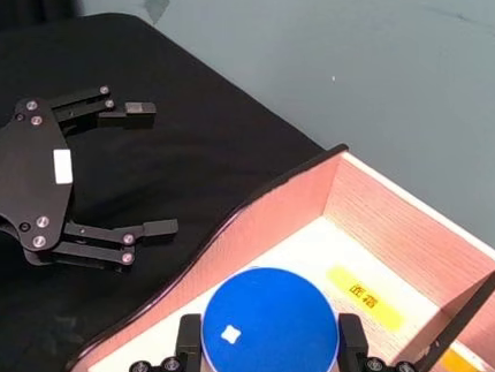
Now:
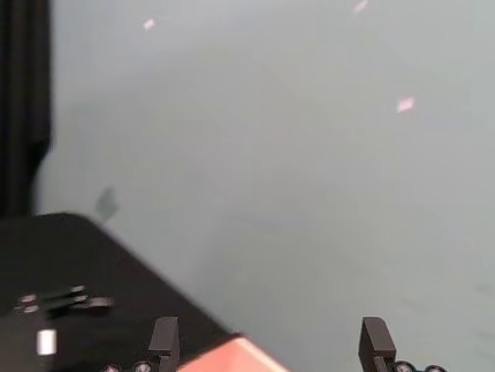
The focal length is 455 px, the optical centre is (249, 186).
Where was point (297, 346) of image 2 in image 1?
[408, 161]
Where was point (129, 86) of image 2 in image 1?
out of view
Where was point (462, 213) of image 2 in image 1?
out of view
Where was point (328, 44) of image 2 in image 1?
out of view
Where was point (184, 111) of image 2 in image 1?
out of view
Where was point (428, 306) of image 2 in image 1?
out of view
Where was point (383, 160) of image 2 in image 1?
out of view
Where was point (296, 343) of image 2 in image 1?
[406, 158]
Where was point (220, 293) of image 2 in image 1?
[303, 97]
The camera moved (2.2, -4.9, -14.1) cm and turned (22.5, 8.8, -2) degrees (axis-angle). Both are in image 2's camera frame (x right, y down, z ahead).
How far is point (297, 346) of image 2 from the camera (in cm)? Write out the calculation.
Same point in image 1: (408, 161)
Lens distortion: small
Corrected for the turn = (408, 161) rotated by (-22.5, -8.8, 2) degrees = (337, 348)
Disparity in x = 337 - 297 = 40 px
Pixels from centre = 337 - 249 = 88 px
Depth = (focal length · move right - pixels from centre · move ahead) / disparity = (455 · 2.2 - 88 · (-14.1)) / 40 = (1001 - (-1240.8)) / 40 = 2241.8 / 40 = 56.0 cm
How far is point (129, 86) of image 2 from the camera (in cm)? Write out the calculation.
Same point in image 1: out of view, so can't triangulate
Depth ≈ 75.3 cm
